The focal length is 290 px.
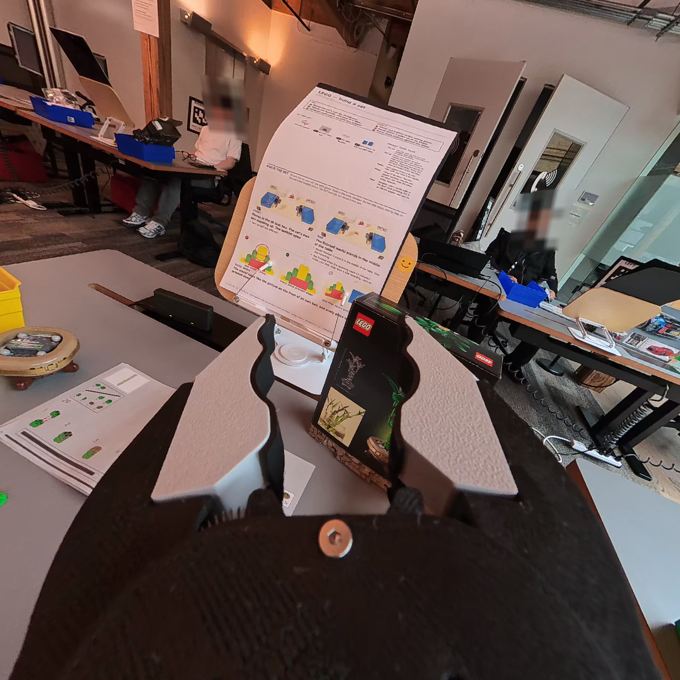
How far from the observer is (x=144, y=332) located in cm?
58.6

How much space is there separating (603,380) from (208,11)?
7711mm

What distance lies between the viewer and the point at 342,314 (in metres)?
0.490

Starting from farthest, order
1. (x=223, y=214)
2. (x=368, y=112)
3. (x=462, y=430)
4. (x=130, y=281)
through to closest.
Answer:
1. (x=223, y=214)
2. (x=130, y=281)
3. (x=368, y=112)
4. (x=462, y=430)

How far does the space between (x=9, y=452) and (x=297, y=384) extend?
1.301ft

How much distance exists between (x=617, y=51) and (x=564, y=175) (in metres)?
1.101

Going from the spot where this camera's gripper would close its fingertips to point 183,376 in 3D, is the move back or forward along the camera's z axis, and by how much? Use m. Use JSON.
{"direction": "forward", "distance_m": 0.368}

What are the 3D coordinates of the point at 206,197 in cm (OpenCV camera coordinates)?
(-118.8, -126.6, 253.4)

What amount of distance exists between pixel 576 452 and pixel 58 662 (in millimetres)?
2478

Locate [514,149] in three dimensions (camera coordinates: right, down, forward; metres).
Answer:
(2.139, -2.344, 3.506)

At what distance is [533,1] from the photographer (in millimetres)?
2918

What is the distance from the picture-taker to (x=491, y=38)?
3.164 meters

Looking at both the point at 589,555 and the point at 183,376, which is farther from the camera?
the point at 183,376

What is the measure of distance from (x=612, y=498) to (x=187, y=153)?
3341mm

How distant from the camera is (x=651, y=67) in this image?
2876 millimetres

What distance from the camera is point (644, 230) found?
3.231 metres

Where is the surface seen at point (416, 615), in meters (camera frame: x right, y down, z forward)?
(0.011, 0.040, 0.042)

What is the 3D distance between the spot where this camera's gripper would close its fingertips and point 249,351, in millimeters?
60

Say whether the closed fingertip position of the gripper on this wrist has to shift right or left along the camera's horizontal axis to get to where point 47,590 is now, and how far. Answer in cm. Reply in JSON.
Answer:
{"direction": "left", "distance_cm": 4.7}

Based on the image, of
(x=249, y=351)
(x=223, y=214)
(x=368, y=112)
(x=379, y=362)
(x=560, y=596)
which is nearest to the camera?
(x=560, y=596)

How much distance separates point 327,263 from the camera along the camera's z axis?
0.489 metres

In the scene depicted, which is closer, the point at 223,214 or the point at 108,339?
the point at 108,339

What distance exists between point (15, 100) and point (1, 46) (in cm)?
150.4

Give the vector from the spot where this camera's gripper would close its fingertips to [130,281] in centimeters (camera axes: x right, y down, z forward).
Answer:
(-52.5, -13.3, 56.3)

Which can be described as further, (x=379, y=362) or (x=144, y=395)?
(x=144, y=395)

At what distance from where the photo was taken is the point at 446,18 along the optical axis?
3233 millimetres

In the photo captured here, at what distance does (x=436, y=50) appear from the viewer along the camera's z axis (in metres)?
3.382
